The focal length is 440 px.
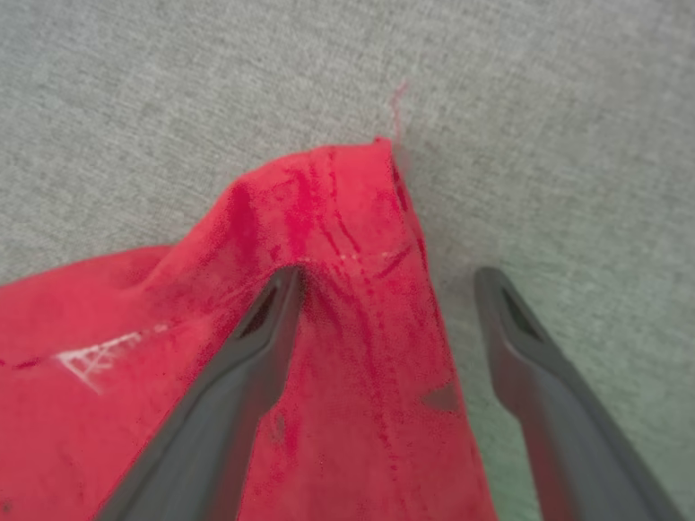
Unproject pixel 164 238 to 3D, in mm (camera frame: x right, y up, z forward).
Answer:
(-43, 5, 107)

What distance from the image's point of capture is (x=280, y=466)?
103 millimetres

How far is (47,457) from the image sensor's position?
109 millimetres

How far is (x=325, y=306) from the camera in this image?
0.10m

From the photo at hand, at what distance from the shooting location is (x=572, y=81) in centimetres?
9.7

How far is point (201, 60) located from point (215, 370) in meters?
0.07

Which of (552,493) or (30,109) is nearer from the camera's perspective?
(552,493)

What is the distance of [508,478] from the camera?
99 mm

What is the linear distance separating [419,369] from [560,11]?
9.0 centimetres

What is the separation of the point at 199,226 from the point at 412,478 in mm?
74

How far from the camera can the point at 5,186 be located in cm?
11.2

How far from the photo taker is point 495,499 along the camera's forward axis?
0.327ft

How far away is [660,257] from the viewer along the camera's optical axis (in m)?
0.10

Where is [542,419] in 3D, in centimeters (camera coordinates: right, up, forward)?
(3.2, -2.6, 6.8)

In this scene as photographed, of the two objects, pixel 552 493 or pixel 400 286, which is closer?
pixel 552 493

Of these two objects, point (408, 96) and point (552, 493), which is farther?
point (408, 96)

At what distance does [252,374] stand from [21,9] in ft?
0.36

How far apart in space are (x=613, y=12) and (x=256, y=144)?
90 mm

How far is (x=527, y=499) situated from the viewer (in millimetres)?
99

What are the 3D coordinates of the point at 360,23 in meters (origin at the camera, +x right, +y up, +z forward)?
(0.003, 0.056, 0.102)
